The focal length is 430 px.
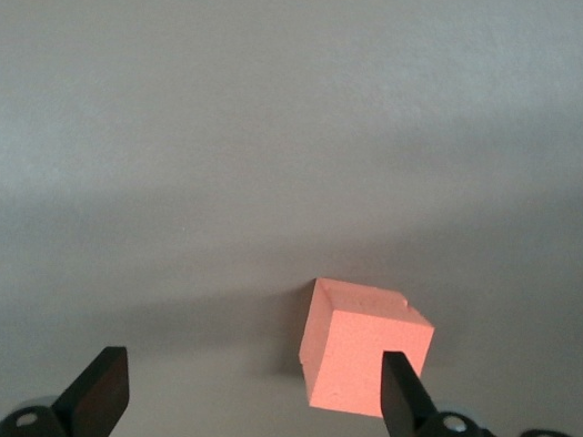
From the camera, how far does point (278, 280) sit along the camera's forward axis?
0.294 metres

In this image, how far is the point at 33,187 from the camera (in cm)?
27.4

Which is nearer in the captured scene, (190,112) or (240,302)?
(190,112)

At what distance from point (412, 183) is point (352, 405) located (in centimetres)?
14.3

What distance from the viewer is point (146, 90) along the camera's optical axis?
268 millimetres

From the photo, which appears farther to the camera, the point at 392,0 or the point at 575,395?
the point at 575,395

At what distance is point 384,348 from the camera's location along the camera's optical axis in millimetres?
241

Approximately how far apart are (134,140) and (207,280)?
10.3cm

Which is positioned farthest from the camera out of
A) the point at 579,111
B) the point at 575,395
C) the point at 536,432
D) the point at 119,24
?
the point at 575,395

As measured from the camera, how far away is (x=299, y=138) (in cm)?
27.8

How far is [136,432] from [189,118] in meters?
0.226

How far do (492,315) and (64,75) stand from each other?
0.328 metres

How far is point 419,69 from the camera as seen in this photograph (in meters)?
0.274

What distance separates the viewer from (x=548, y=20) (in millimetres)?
274

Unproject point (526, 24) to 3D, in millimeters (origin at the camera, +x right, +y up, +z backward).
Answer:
(150, 123, -273)

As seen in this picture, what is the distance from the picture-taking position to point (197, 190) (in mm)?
280

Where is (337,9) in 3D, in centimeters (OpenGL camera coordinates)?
(2.8, 13.0, -26.5)

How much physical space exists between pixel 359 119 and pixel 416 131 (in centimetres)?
3.9

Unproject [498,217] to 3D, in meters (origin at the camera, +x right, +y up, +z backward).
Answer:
(0.140, 0.000, -0.295)

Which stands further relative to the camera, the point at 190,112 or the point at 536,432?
the point at 190,112

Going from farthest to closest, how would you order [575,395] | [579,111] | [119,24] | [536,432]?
[575,395] → [579,111] → [119,24] → [536,432]

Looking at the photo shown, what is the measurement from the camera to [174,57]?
265mm
